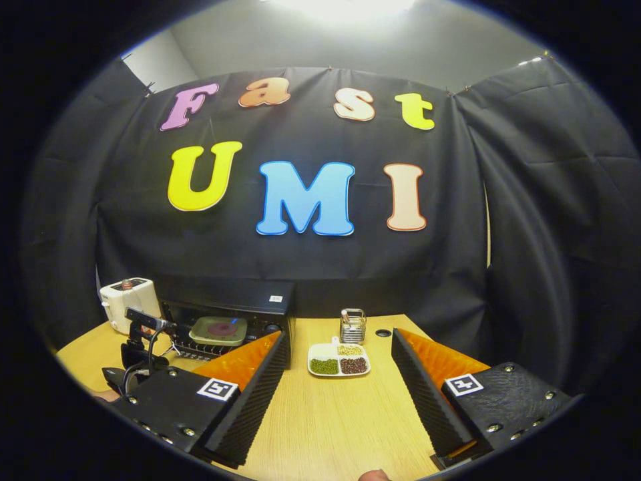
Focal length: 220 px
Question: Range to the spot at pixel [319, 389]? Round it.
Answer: 37 cm

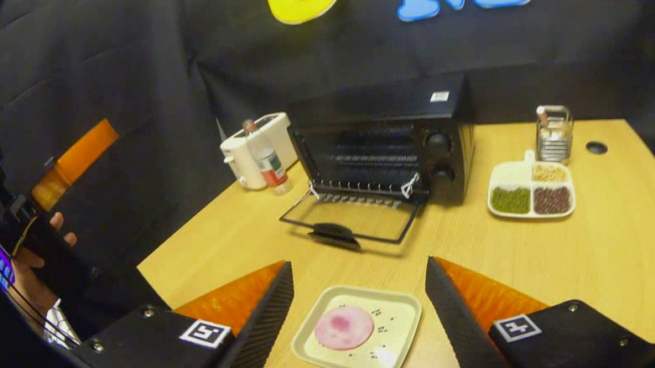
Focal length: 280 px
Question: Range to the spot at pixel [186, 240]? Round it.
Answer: 66 cm

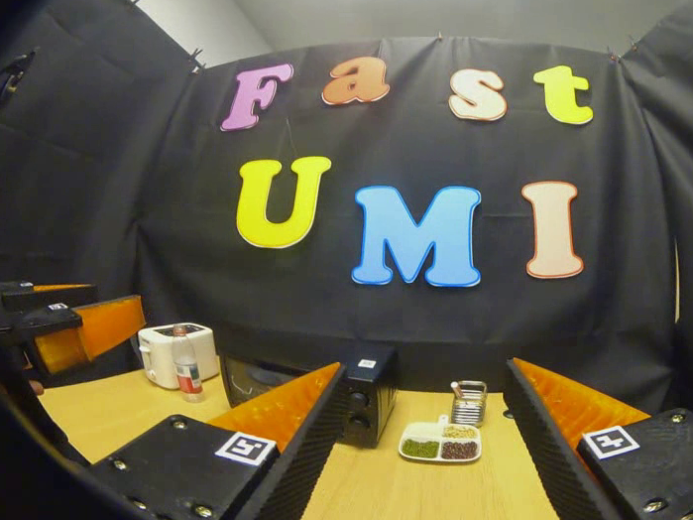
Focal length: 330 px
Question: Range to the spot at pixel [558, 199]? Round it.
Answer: 73 cm

